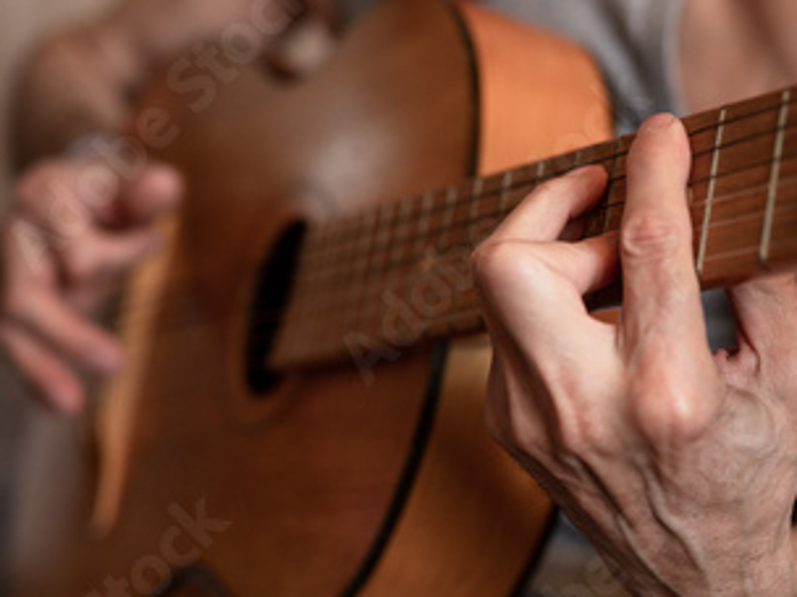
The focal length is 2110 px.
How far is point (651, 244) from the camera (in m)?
0.720
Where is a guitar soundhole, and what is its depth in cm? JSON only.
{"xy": [271, 307], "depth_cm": 102.1}
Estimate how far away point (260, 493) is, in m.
0.966
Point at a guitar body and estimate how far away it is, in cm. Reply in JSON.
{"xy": [308, 443], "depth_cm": 93.5}
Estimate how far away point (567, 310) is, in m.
0.732
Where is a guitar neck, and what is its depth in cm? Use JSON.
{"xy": [738, 192], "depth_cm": 72.7}
